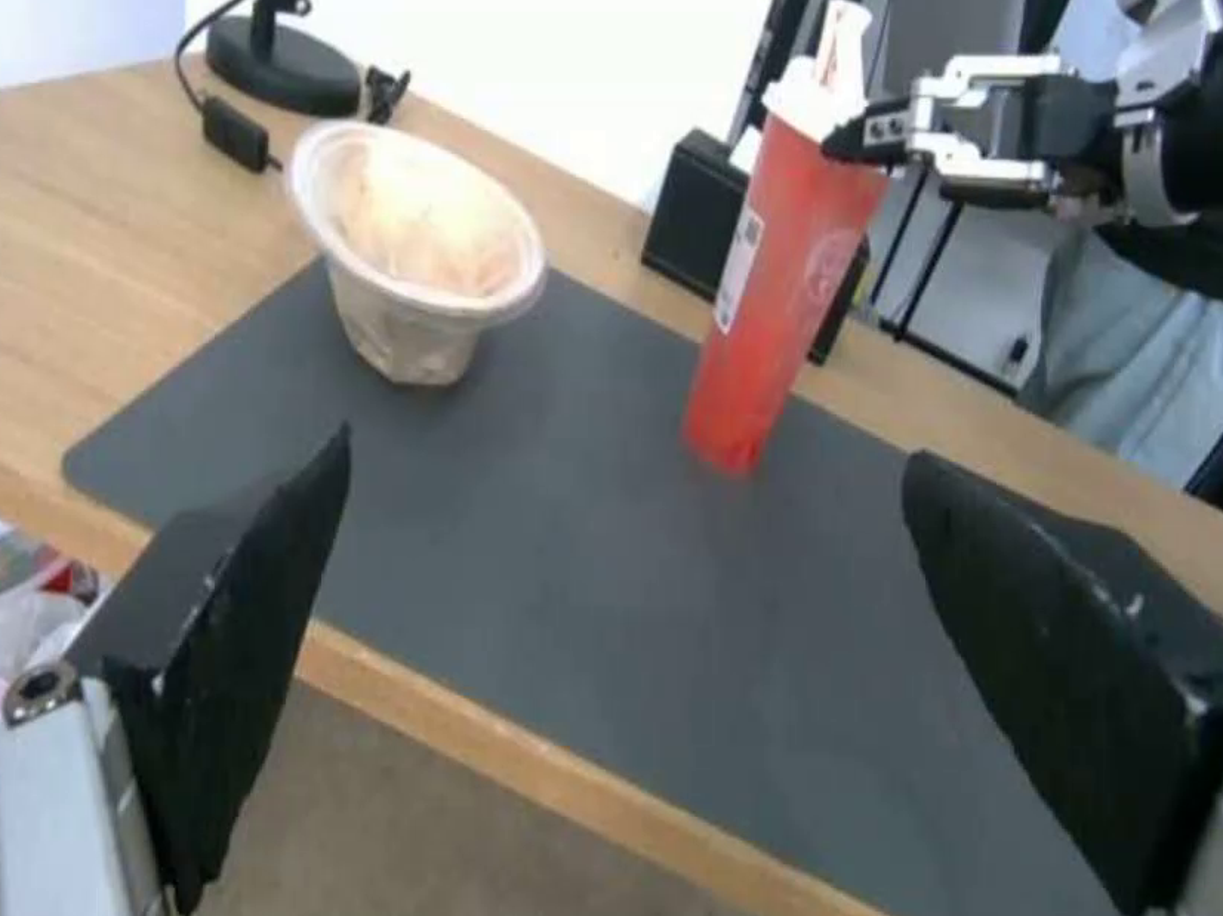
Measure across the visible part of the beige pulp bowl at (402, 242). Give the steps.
Real size: about 15.2 cm
Edge pixels: (298, 142), (491, 328)
Size in the image = sqrt((491 - 298)^2 + (328 - 142)^2) = 268 px
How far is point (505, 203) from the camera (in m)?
0.48
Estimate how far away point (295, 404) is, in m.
0.37
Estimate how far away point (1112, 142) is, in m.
0.32
